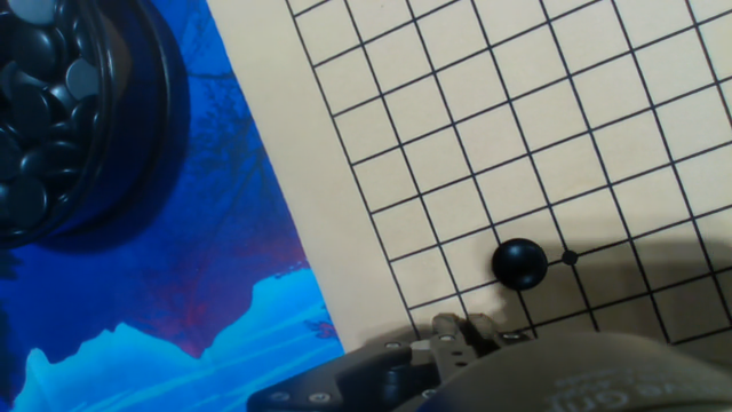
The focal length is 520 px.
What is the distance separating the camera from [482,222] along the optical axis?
21.7cm

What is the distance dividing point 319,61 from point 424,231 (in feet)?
0.283

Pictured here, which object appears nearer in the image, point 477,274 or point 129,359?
point 477,274

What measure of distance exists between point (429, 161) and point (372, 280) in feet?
0.192

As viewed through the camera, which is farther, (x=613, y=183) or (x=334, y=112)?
(x=334, y=112)

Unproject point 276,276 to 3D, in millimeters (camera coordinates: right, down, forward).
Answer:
(-45, 32, 239)

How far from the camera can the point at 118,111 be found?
0.197 meters

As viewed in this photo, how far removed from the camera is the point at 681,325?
205 mm

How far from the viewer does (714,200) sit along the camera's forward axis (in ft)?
0.647

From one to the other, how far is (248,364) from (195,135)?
111mm

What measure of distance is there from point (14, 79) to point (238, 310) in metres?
0.137

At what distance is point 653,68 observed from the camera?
196 mm

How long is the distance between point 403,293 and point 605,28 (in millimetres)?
134

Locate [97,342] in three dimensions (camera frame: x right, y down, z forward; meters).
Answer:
(-0.140, 0.068, 0.264)

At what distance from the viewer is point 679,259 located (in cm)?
20.2

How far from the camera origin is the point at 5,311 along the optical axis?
0.274 metres

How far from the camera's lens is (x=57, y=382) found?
27.3 centimetres

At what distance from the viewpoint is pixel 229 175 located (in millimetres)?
238

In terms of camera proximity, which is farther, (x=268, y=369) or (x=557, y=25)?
(x=268, y=369)

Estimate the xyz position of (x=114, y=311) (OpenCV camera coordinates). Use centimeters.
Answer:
(-12.9, 5.2, 26.0)

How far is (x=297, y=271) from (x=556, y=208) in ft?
0.379

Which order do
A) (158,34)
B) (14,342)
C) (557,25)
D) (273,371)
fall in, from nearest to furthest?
(557,25), (158,34), (273,371), (14,342)

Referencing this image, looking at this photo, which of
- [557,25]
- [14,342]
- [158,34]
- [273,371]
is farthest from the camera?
[14,342]
